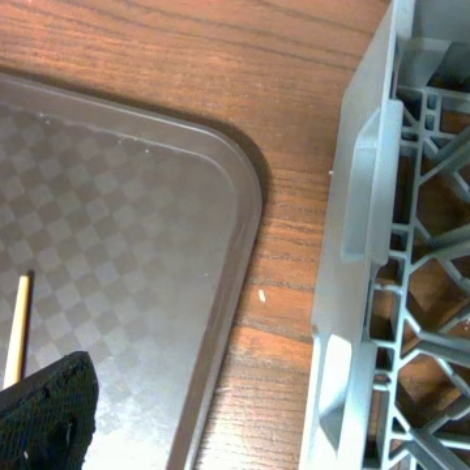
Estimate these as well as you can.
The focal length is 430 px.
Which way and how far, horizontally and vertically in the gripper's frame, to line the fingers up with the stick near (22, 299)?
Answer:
left: 15.3 cm, then down: 6.4 cm
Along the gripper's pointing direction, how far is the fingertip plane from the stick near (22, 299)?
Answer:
about 13.1 cm
